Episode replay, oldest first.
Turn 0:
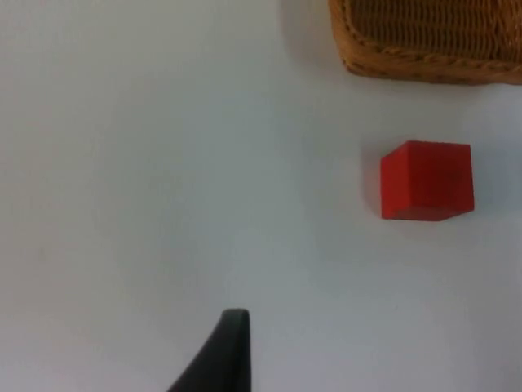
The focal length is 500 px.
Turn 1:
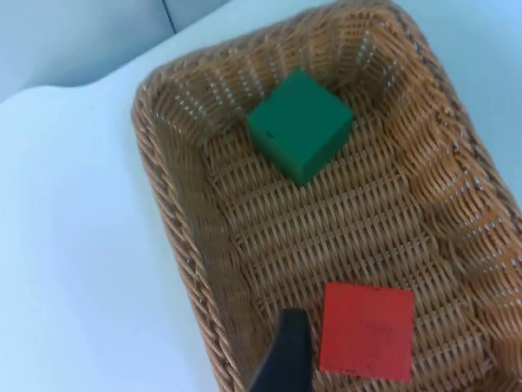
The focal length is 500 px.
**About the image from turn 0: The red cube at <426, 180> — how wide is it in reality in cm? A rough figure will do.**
7 centimeters.

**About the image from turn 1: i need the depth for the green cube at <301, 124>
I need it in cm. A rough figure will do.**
32 centimeters.

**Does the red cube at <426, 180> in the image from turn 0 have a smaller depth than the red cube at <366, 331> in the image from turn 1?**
No.

